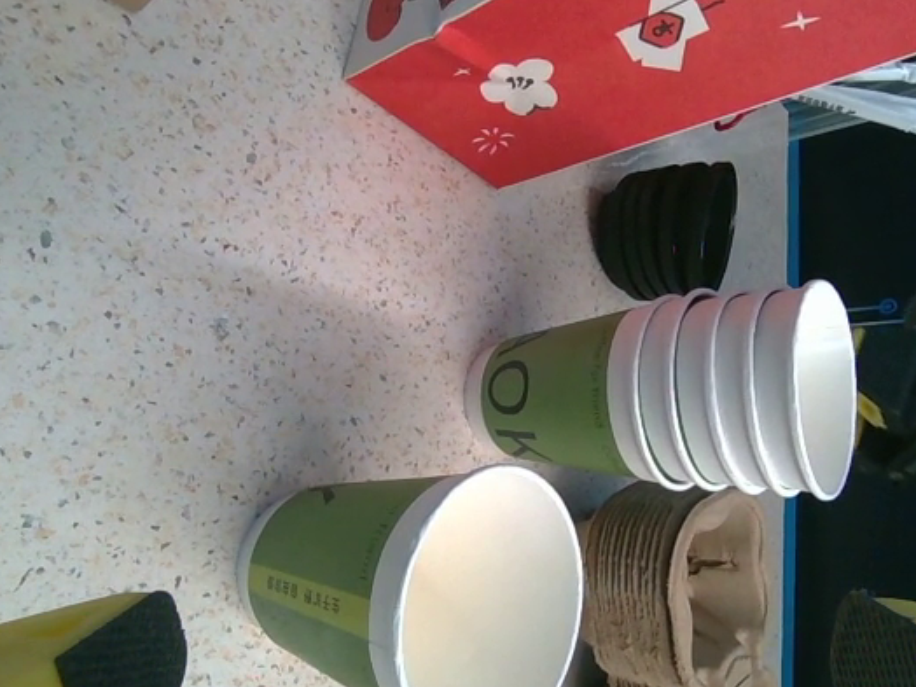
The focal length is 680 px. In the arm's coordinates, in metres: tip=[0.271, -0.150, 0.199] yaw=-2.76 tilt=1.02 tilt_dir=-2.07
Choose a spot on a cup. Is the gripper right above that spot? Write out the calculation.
Cup: pixel (402, 616)
Going straight down, the gripper lands at: (42, 527)
Gap right in the image ≈ 0.051 m
Gap up in the image ≈ -0.020 m
Image right, in the arm's axes = (cos(yaw), sin(yaw)) = (cos(-2.76), sin(-2.76)) = (-0.928, -0.372)
Image up, in the arm's axes = (-sin(yaw), cos(yaw)) = (0.372, -0.928)
Move = gap right × image right + gap up × image up = 0.051 × (-0.928, -0.372) + (-0.020) × (0.372, -0.928) = (-0.055, 0.000) m
Goal = tip + move = (0.271, -0.150) + (-0.055, 0.000) = (0.216, -0.150) m
Distance to move = √((-0.055)² + 0.000²) = 0.055 m
Lined up (within 0.02 m)? 0.055 ≥ 0.02, so no
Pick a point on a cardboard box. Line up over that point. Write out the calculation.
Cardboard box: pixel (535, 67)
Going straight down, the gripper lands at: (42, 527)
Gap right in the image ≈ 0.153 m
Gap up in the image ≈ 0.193 m
Image right, in the arm's axes = (cos(yaw), sin(yaw)) = (cos(-2.76), sin(-2.76)) = (-0.928, -0.372)
Image up, in the arm's axes = (-sin(yaw), cos(yaw)) = (0.372, -0.928)
Move = gap right × image right + gap up × image up = 0.153 × (-0.928, -0.372) + 0.193 × (0.372, -0.928) = (-0.070, -0.236) m
Goal = tip + move = (0.271, -0.150) + (-0.070, -0.236) = (0.201, -0.386) m
Distance to move = √((-0.070)² + (-0.236)²) = 0.246 m
Lined up before moving (within 0.02 m)? 0.246 ≥ 0.02, so no
